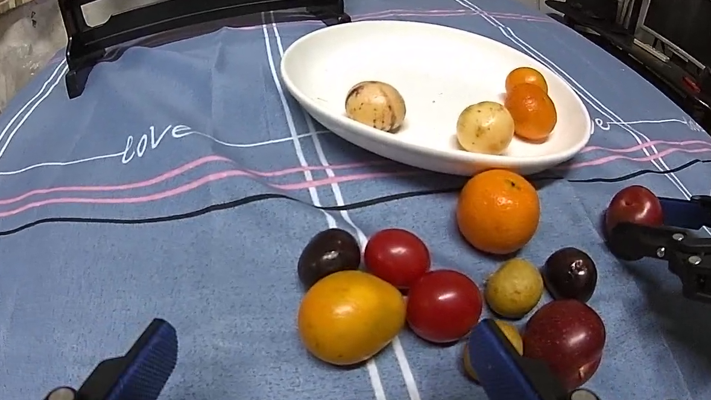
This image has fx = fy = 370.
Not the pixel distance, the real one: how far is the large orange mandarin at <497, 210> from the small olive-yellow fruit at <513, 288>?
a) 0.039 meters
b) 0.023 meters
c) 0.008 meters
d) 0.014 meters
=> a
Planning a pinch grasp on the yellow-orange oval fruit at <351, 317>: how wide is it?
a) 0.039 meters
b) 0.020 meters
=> a
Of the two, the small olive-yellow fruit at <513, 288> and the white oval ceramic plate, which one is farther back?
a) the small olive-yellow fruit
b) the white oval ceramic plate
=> b
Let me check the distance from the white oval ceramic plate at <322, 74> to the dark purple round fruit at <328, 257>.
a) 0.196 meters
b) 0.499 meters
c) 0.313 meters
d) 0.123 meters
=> a
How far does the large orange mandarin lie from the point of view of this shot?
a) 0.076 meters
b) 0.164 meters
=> b
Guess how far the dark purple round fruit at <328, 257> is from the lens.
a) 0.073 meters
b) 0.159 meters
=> b
